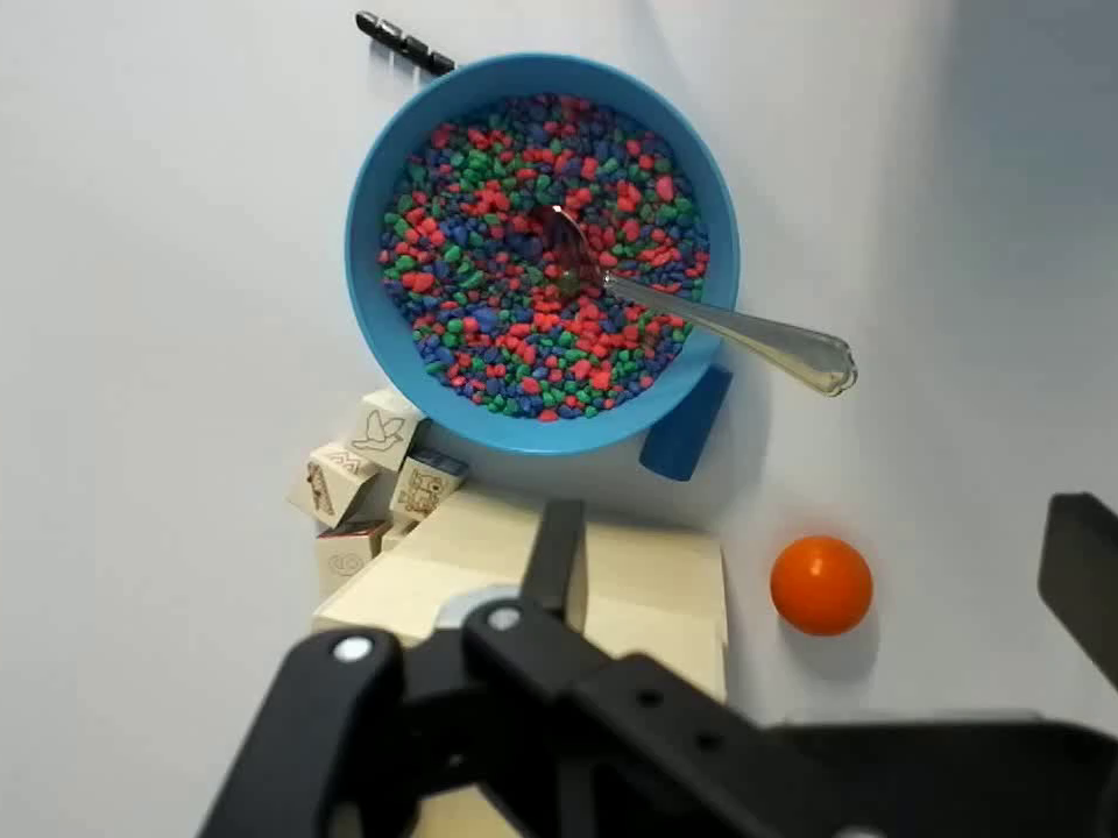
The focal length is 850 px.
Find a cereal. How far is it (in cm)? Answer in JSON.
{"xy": [474, 320], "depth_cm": 41.4}
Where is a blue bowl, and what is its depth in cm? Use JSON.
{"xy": [366, 251], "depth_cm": 39.9}
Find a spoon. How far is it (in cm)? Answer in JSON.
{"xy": [724, 322], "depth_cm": 35.4}
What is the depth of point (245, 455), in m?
0.48
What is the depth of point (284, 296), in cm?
45.9
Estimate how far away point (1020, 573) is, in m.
0.47
